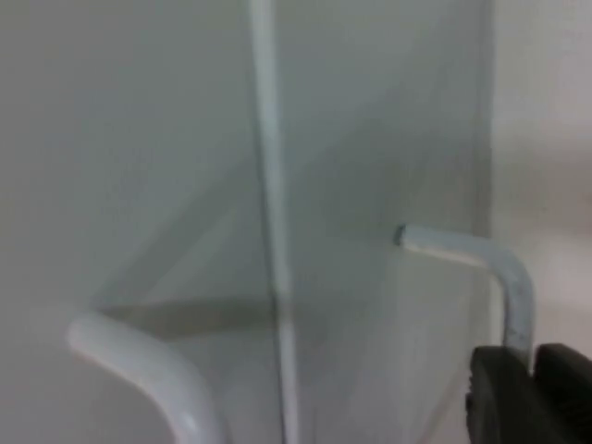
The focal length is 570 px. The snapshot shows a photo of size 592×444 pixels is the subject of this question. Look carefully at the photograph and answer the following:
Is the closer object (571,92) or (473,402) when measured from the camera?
(473,402)

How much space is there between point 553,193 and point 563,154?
0.033ft

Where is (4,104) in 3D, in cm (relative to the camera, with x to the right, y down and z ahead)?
(-3.9, -1.7, 7.6)

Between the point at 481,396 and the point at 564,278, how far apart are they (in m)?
0.057

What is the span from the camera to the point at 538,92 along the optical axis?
0.145 metres

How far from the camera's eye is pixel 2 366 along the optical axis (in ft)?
0.271

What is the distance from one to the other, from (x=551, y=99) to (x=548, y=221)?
31 millimetres

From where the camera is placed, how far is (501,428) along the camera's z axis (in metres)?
0.086

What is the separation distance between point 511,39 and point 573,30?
0.049ft

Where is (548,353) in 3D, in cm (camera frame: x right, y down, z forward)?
(5.0, 2.4, 11.5)

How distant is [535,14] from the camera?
142 millimetres

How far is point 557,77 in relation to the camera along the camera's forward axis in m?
0.142

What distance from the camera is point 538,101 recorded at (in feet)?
0.479

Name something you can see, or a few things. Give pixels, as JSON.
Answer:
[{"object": "white handle", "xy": [504, 277]}]

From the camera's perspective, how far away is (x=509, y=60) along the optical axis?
0.148 metres

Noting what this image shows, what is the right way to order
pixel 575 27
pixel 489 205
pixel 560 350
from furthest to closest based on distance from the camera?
pixel 489 205
pixel 575 27
pixel 560 350

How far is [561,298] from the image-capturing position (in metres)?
0.149

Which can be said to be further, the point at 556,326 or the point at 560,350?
the point at 556,326
